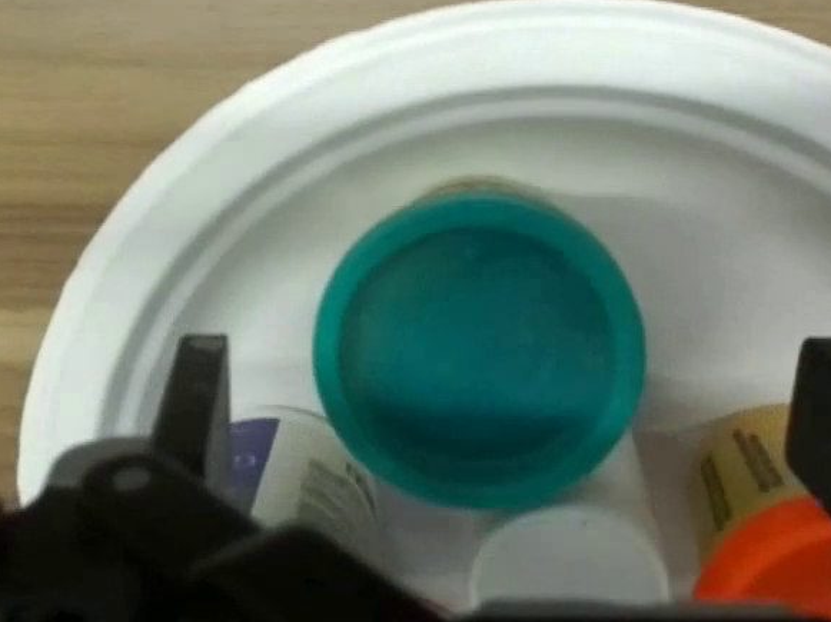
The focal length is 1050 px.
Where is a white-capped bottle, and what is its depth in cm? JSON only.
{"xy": [568, 559], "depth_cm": 16.4}
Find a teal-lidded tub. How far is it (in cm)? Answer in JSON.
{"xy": [481, 352], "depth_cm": 16.1}
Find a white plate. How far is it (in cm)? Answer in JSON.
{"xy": [582, 43], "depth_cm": 18.0}
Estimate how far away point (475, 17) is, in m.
0.182
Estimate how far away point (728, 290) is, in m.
0.203
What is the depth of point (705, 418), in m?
0.211
